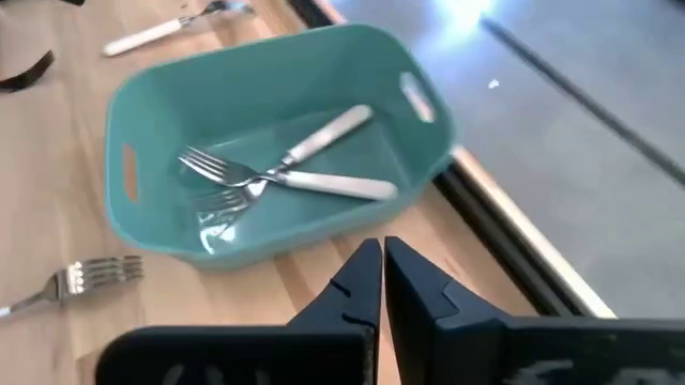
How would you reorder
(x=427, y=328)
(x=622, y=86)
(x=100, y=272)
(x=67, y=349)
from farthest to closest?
(x=622, y=86) > (x=100, y=272) > (x=67, y=349) > (x=427, y=328)

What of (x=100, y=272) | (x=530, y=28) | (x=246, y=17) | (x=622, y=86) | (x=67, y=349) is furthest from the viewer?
(x=530, y=28)

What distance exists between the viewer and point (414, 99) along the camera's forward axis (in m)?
0.25

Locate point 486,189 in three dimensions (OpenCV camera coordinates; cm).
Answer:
(10.4, -0.3, 26.3)

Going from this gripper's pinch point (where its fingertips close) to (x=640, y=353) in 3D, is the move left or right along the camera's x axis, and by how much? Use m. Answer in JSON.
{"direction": "right", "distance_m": 0.019}

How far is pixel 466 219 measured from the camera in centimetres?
26.7

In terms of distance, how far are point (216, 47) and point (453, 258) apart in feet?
1.07

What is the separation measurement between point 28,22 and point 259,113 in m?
0.34

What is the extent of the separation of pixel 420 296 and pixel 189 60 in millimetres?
244

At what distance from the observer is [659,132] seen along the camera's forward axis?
1.48 meters

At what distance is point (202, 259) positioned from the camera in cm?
19.5

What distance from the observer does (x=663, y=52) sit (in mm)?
1743

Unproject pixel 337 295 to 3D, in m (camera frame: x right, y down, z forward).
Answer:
(-0.002, 0.020, 0.067)

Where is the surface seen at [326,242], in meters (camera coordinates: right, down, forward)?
(-0.016, 0.036, 0.259)

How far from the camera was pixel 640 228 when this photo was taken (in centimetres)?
124.3

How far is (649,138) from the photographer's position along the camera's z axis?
57.51 inches

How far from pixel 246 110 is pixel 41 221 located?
180mm

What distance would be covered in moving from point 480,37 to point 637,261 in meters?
1.26

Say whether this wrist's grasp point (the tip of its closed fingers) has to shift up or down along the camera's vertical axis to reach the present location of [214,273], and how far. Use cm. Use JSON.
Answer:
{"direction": "down", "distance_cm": 3.8}

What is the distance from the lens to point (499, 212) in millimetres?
253

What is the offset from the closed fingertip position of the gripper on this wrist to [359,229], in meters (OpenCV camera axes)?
(-0.003, 0.008, 0.153)

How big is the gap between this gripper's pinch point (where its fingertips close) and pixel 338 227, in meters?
0.12

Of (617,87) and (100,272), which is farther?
(617,87)

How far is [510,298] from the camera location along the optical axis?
23.8cm

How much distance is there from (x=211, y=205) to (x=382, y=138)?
15.1cm

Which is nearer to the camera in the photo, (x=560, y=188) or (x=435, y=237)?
(x=435, y=237)

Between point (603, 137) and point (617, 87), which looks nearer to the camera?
point (603, 137)
